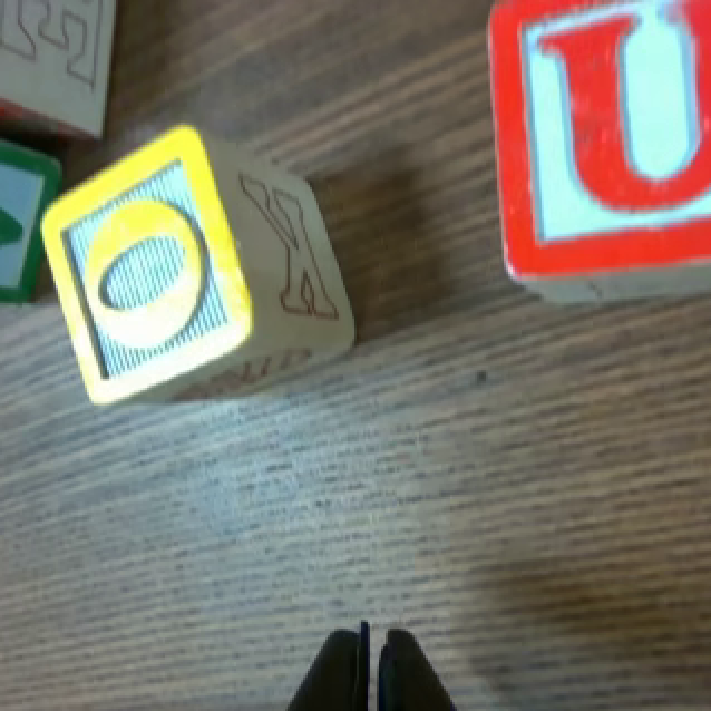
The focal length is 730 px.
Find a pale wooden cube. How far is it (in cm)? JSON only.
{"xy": [192, 259], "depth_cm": 9.3}
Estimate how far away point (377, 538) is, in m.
0.12
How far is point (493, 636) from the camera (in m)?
0.11
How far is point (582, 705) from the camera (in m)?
0.10
